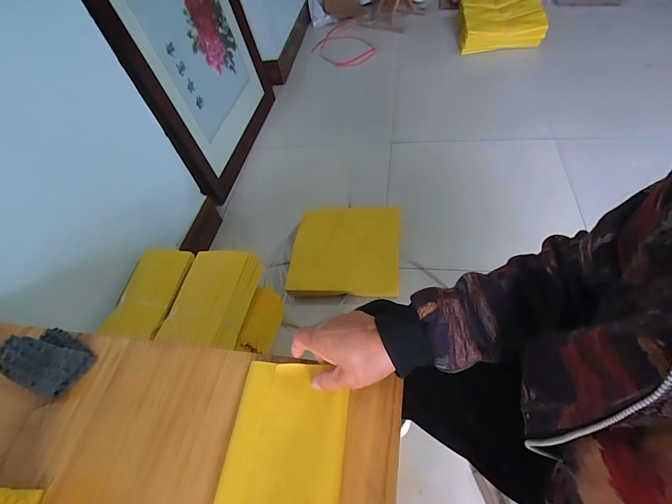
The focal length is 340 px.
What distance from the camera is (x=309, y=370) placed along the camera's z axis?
391 mm

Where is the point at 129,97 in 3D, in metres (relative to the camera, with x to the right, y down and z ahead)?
(-0.502, -0.376, 0.860)

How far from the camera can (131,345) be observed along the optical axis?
450mm

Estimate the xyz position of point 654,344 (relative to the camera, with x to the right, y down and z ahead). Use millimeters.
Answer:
(166, 48, 173)

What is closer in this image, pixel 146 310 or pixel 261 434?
pixel 261 434

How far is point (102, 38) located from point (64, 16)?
0.067m

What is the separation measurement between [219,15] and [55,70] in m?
0.640

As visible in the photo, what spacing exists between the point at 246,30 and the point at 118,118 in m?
0.722

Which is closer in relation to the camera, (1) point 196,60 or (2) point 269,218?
(1) point 196,60

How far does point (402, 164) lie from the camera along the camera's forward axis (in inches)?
52.06

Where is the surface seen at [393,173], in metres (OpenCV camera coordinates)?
(0.228, -0.307, 1.349)

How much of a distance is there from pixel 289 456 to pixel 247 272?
0.497m

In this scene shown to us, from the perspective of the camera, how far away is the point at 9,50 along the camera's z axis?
2.381 feet

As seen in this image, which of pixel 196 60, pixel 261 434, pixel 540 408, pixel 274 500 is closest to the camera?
pixel 540 408

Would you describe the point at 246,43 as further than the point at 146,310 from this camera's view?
Yes

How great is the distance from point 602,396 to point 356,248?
2.753 ft

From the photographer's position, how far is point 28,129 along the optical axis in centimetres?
82.4

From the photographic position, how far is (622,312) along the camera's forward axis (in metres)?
0.222

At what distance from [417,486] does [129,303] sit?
703 mm

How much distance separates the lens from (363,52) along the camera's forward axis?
5.594ft

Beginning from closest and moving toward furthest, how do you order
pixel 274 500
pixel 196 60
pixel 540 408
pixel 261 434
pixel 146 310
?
pixel 540 408, pixel 274 500, pixel 261 434, pixel 146 310, pixel 196 60

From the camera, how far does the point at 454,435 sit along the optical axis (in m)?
0.393

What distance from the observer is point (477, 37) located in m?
1.550
